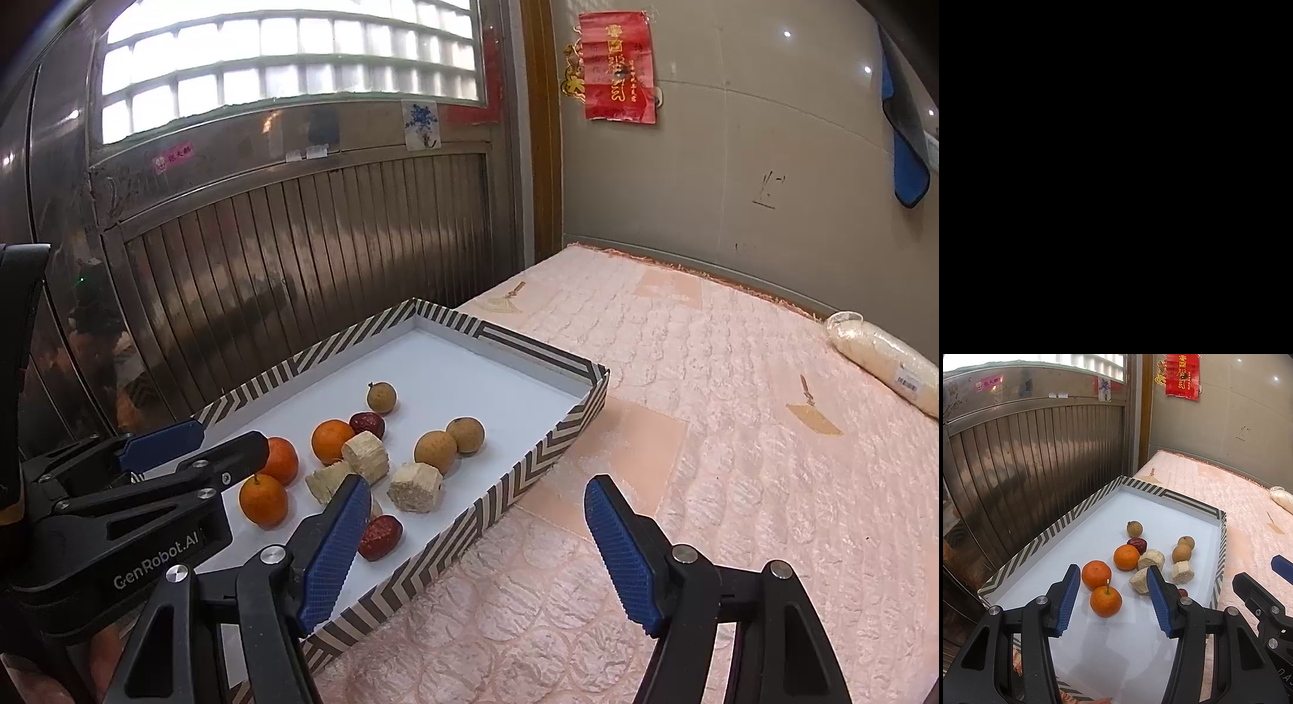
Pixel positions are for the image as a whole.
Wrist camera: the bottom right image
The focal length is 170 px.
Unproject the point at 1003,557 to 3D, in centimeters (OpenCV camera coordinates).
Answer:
(-22.4, 5.7, 26.7)

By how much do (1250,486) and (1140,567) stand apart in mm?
601

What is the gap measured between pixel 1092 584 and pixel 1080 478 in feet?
1.157

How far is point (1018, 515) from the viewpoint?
0.928 feet

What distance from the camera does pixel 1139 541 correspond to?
0.222m

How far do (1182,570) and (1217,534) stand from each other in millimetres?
140

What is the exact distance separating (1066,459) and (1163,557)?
0.321 m

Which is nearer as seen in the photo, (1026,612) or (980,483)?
(1026,612)

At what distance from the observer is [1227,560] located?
22.3 centimetres

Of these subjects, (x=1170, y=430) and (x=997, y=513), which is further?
(x=1170, y=430)

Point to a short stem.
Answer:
[1107, 590]

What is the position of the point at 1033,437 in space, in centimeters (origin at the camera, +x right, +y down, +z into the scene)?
(-15.9, -17.4, 25.0)

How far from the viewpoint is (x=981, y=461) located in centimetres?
17.2

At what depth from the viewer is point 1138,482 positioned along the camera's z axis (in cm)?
32.2

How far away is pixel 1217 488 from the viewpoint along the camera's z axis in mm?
419

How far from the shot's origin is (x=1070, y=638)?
0.138 metres

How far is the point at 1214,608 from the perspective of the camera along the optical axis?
135 millimetres

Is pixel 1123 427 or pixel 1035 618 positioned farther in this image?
pixel 1123 427

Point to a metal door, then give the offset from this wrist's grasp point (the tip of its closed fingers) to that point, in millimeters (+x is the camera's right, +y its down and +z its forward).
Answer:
[1020, 466], offset (-174, -151, 121)
